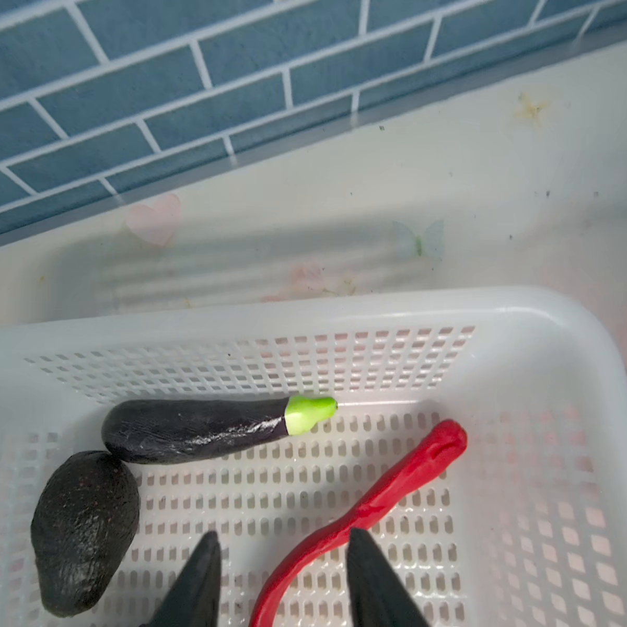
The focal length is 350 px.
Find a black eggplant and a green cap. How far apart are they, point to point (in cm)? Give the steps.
Black eggplant: pixel (151, 432), depth ≈ 23.3 cm
Green cap: pixel (304, 410), depth ≈ 23.7 cm
Offset in the image plane ≈ 10.2 cm
Depth offset = 23.7 - 23.3 = 0.4 cm
Total distance = sqrt(offset in the image plane^2 + depth offset^2) = sqrt(10.2^2 + 0.4^2) = 10.2 cm
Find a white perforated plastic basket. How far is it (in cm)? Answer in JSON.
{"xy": [542, 536], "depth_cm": 17.2}
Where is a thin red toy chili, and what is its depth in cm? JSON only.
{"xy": [423, 464], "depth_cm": 22.4}
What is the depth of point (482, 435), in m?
0.215
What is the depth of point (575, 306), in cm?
15.9
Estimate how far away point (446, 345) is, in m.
0.190
